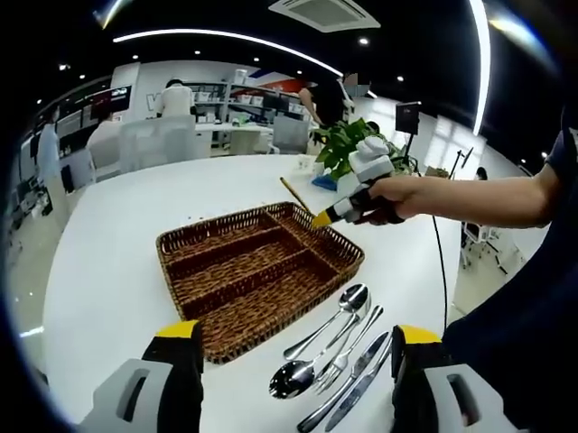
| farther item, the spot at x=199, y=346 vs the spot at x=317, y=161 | the spot at x=317, y=161 |
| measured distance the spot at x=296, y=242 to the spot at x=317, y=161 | 43 centimeters |
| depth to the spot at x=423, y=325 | 30 centimeters |
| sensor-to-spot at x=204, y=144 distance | 216 centimeters |
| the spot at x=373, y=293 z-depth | 36 centimeters |
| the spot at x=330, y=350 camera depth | 25 centimeters |
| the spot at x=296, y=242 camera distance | 38 centimeters |
